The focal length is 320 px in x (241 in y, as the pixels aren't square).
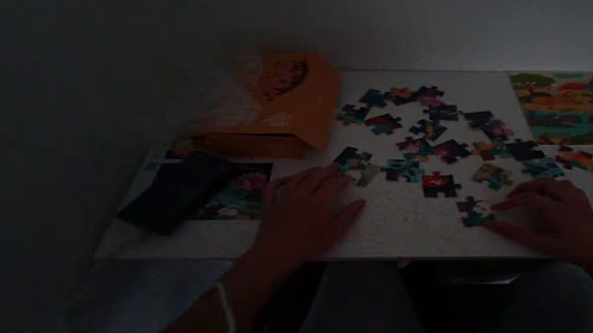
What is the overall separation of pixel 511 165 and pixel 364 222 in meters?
0.238

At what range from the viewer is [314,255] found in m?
0.352

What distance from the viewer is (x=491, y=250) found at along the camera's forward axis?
0.320 meters

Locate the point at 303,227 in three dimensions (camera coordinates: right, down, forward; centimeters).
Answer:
(0.8, 9.0, 35.8)

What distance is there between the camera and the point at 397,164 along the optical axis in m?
0.434

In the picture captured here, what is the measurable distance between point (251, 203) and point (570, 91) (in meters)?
0.572

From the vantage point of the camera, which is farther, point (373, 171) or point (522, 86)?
point (522, 86)

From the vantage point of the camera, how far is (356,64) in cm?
58.7

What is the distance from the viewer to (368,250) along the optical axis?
351 millimetres

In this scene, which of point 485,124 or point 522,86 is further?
point 522,86

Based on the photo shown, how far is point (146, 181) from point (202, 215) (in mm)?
109

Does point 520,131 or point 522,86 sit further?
point 522,86

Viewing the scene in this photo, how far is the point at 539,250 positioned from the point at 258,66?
48.9cm

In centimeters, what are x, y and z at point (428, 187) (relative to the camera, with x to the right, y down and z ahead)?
(17.4, 3.6, 39.9)

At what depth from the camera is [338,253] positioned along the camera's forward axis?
354mm

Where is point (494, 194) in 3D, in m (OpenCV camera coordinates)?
(0.258, 0.046, 0.373)

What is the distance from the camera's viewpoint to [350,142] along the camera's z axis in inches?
18.87

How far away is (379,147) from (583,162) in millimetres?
296

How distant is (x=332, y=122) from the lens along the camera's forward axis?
50.3 centimetres

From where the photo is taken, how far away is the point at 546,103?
1.521 feet

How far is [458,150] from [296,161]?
236 mm
